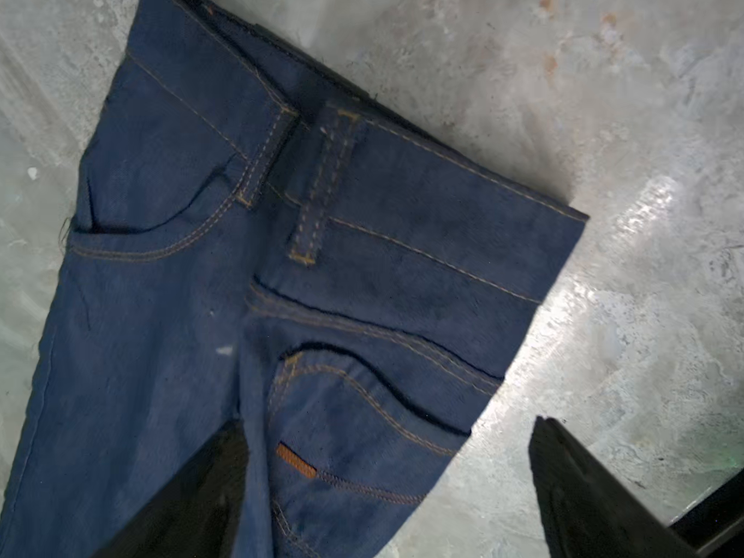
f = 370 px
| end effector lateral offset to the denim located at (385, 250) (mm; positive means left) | -1 |
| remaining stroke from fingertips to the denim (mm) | 103 |
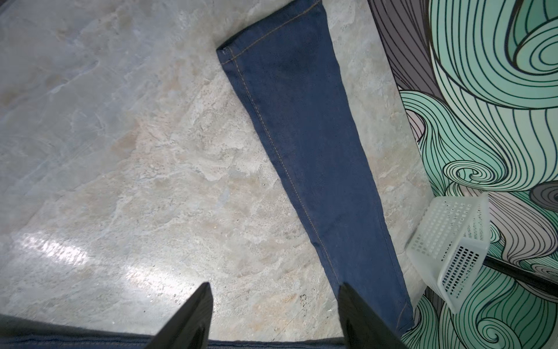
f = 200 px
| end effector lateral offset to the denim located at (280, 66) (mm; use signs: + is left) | -6 |
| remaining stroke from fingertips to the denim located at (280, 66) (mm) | 222 |
